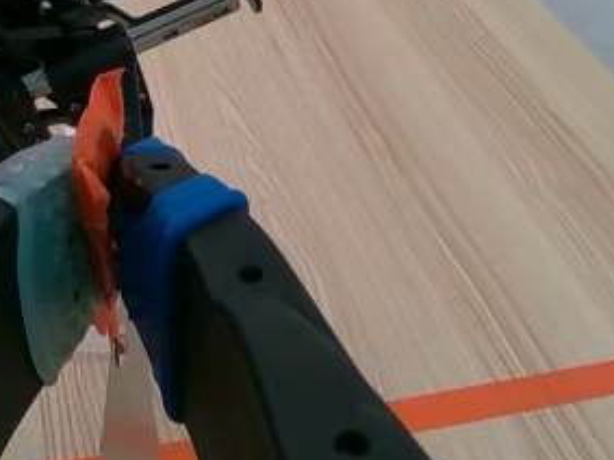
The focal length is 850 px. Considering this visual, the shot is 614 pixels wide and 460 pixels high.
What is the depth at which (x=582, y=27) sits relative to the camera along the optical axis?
118.5 cm

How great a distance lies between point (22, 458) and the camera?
1.359 feet

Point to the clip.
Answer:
[100,194]

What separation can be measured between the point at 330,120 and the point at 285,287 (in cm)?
54.8

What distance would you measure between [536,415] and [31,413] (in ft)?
0.87

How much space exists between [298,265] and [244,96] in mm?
171

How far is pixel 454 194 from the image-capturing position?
591mm

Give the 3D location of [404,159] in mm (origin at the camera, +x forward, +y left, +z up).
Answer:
(609, -67, 50)

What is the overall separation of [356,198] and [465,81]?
0.17m

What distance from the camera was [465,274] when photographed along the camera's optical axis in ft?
1.77

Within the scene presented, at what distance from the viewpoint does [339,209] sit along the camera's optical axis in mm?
567

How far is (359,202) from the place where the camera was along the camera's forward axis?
57.3 cm

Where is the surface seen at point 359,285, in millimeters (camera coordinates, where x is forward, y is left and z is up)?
(523, -29, -32)

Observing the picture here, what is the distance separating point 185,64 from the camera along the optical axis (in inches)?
25.94

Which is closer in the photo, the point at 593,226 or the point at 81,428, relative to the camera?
the point at 81,428

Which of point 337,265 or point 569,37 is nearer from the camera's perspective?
point 337,265

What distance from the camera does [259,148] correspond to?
598mm

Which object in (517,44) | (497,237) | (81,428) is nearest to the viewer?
(81,428)
